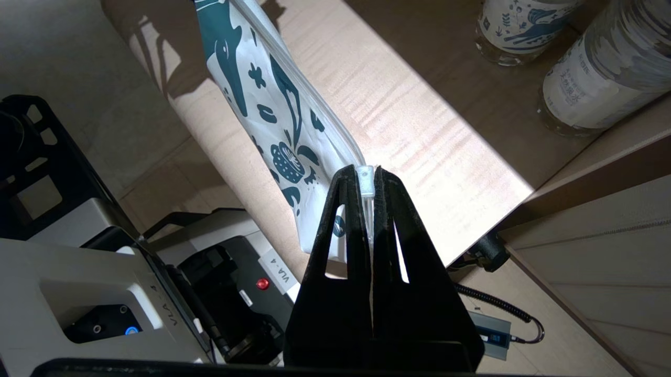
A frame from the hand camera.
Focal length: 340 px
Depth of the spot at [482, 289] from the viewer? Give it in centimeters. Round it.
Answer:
~99 centimeters
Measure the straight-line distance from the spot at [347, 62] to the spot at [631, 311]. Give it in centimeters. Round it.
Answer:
~81 centimeters
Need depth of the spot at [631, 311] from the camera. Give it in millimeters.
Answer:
~696 millimeters
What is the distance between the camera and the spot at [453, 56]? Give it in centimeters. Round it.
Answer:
~33 centimeters
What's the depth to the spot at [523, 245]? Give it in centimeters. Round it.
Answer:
~88 centimeters
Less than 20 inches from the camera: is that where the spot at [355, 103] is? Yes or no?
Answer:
Yes
